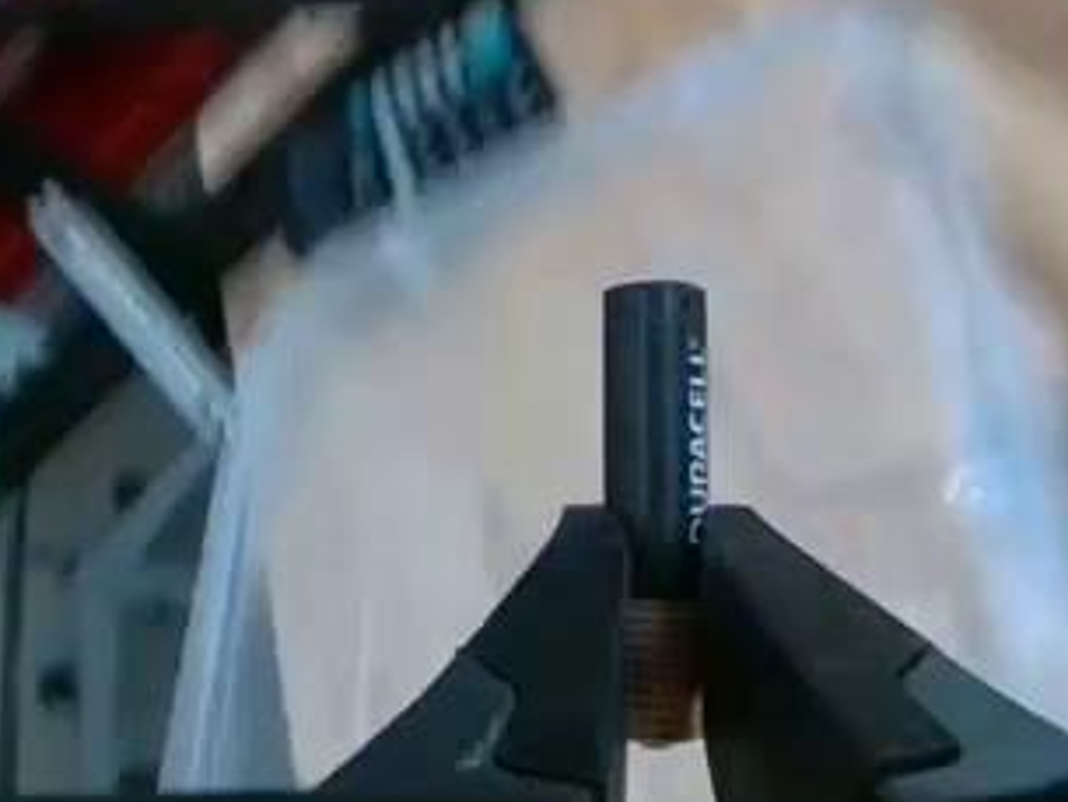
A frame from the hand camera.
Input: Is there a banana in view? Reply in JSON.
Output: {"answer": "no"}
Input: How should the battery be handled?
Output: Grip gently, don't crush or puncture it.
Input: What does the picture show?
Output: A black gripper holds a black and copper-coloured Duracell battery above a pale surface, with blurry clutter to the left.
